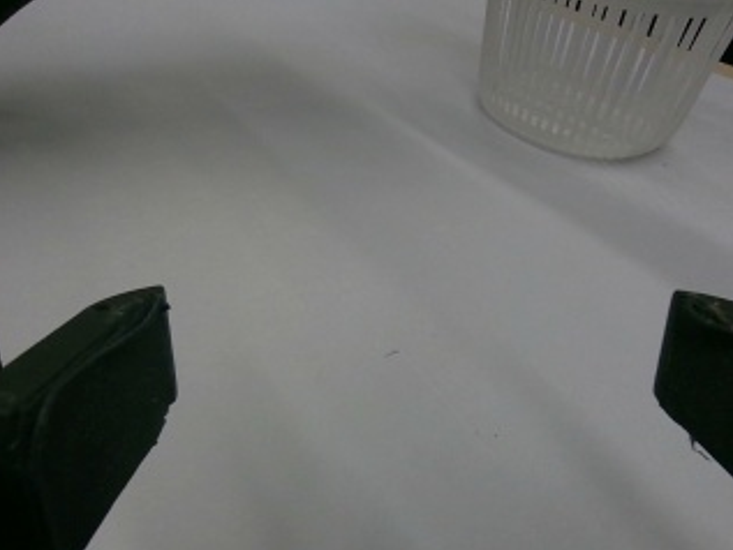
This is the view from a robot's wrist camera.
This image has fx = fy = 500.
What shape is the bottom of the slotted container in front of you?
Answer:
Its bottom is rounded.
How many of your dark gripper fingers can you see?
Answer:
You can see two dark gripper fingers.
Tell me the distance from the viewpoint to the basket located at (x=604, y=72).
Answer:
roughly 26.0 cm
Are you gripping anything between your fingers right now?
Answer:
No, there is nothing held between your fingers.
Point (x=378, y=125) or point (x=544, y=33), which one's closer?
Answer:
point (x=544, y=33)
